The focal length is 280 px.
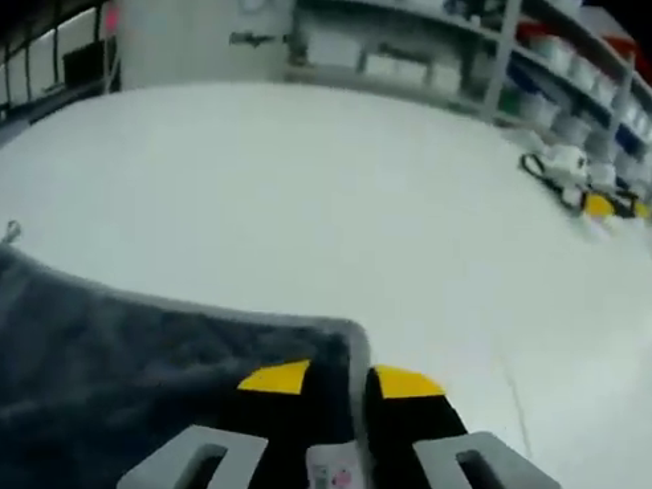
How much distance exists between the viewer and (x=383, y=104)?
2.122ft

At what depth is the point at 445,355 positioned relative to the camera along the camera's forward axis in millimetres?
135

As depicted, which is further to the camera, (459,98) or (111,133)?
(459,98)

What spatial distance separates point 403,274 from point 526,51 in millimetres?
2264

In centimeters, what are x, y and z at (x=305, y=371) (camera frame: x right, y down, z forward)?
(-0.8, 4.9, 10.1)

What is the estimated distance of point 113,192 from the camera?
0.217m

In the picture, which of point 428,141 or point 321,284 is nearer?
point 321,284

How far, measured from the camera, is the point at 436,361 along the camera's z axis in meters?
0.132

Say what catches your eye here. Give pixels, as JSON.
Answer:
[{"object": "towel", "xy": [90, 358]}, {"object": "white label", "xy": [335, 476]}]

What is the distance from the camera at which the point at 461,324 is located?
15.2cm

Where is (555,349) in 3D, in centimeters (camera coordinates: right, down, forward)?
(15.8, 7.4, 13.6)

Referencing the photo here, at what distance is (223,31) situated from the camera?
179.5 cm

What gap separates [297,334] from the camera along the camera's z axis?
126 millimetres

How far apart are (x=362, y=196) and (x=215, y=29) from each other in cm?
257.2

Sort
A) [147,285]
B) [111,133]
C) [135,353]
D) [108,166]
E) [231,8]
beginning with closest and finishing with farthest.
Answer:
1. [135,353]
2. [147,285]
3. [108,166]
4. [111,133]
5. [231,8]

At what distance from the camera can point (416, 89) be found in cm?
171.9

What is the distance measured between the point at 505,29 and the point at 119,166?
85.95 inches

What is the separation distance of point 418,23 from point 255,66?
145.5 centimetres
